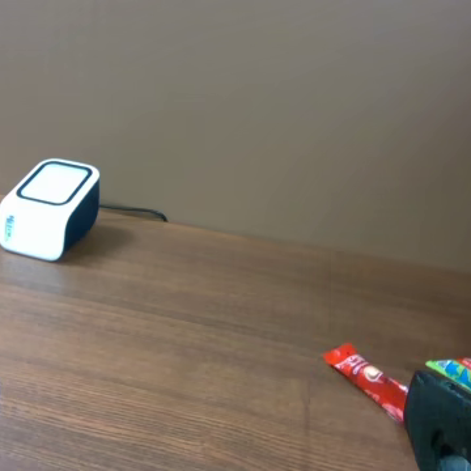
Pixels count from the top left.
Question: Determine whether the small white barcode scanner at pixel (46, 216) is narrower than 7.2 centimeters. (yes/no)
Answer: No

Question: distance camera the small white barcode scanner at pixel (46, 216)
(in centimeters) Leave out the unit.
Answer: 47.8

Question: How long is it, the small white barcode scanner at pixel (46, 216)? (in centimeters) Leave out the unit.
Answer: 14.4

